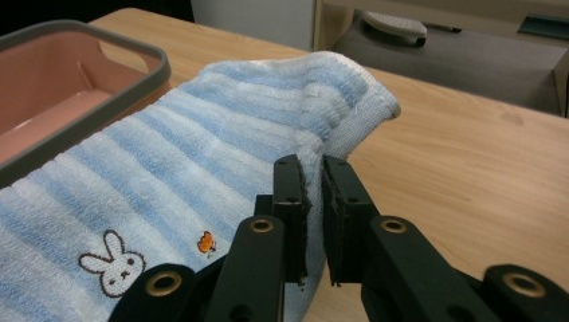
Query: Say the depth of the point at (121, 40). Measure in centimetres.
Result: 30.3 centimetres
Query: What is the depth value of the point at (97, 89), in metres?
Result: 0.379 metres
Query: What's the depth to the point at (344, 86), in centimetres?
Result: 12.1 centimetres
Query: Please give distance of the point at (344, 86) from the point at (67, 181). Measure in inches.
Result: 4.7 inches
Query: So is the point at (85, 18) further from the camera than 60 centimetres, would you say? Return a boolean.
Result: True
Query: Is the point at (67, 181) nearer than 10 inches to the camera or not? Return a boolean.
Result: True
